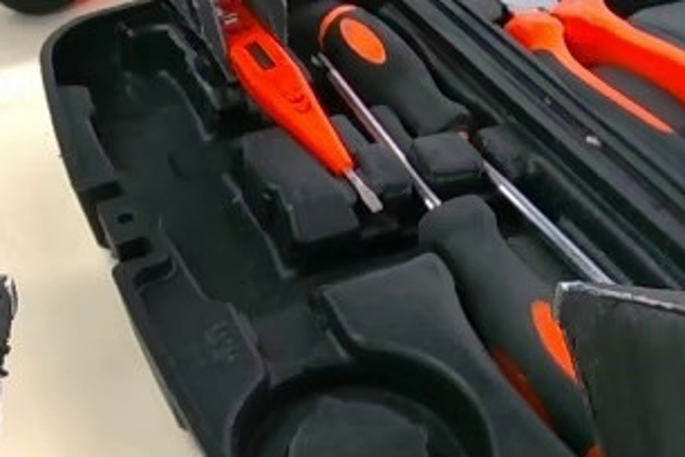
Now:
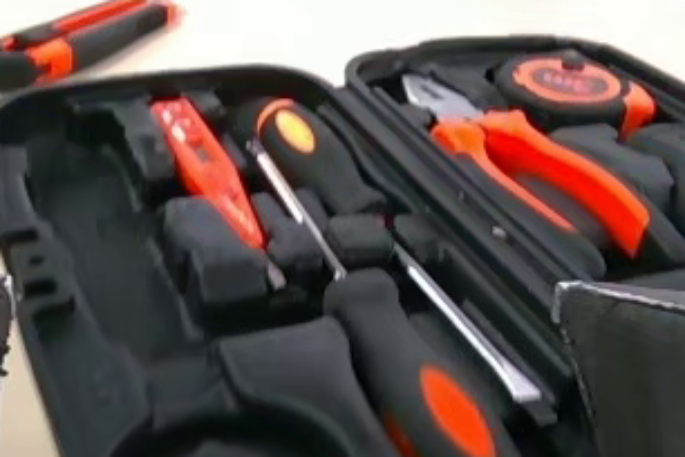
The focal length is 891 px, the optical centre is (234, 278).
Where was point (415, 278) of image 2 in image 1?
[509, 198]
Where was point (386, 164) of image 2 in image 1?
[462, 70]
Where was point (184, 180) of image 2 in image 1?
[254, 105]
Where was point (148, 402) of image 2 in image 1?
[262, 361]
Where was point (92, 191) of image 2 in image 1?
[158, 124]
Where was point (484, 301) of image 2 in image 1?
[583, 217]
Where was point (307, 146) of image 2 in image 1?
[378, 57]
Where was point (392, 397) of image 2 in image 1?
[506, 336]
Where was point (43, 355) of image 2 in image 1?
[150, 320]
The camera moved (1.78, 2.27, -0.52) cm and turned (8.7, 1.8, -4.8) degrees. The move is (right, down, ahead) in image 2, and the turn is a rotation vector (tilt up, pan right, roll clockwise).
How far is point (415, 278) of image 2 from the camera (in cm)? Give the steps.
Match in image 1: (509, 198)
Lens distortion: small
With the camera's turn undone = (509, 198) rotated by (-8.7, -1.8, 4.8) degrees = (479, 355)
Disparity in y = 355 - 278 = 77 px
Pixels from centre = 355 - 278 = 77 px
Depth = (focal length × move down - pixels from centre × move ahead) / disparity = (891 × 2.27 - 77 × (-0.52)) / 77 = (2022.57 - (-40.04)) / 77 = 2062.61 / 77 = 26.8 cm
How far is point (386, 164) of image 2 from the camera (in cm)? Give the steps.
Match in image 1: (462, 70)
Lens distortion: small
With the camera's turn undone = (462, 70) rotated by (-8.7, -1.8, 4.8) degrees = (438, 228)
Disparity in y = 228 - 164 = 64 px
Pixels from centre = 228 - 278 = -50 px
Depth = (focal length × move down - pixels from centre × move ahead) / disparity = (891 × 2.27 - (-50) × (-0.52)) / 64 = (2022.57 - 26) / 64 = 1996.57 / 64 = 31.2 cm
